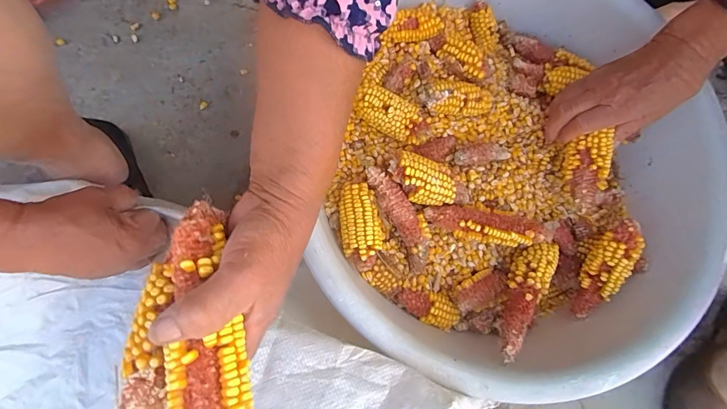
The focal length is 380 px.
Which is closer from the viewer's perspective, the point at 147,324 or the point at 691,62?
the point at 147,324

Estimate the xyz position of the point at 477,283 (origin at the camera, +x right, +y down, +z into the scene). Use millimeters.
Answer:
(128, 88, 422)

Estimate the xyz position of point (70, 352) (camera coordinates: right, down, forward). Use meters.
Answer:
(-0.303, 0.153, 0.387)

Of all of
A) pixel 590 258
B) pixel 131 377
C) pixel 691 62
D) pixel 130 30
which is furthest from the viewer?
pixel 130 30

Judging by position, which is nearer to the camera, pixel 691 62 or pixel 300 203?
pixel 300 203

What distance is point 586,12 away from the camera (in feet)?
1.539

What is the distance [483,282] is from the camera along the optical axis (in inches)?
16.73

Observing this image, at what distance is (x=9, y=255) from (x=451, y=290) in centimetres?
40.8

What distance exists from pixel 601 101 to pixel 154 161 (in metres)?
0.538

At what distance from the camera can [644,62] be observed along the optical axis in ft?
1.245

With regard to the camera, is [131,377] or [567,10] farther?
[567,10]

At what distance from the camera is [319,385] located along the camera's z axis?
29.0 centimetres

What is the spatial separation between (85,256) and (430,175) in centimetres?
31.7

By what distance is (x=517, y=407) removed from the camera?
51.1 cm

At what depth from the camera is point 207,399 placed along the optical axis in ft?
0.677

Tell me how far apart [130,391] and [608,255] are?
0.458 metres

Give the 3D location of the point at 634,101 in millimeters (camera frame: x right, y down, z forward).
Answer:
(270, -103, 373)

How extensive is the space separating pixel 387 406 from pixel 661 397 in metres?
0.481

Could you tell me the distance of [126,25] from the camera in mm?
525

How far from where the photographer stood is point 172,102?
0.514 metres

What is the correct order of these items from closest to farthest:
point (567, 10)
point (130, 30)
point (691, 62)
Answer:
point (691, 62), point (567, 10), point (130, 30)

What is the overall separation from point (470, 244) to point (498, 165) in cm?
10.4

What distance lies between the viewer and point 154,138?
50.4 cm
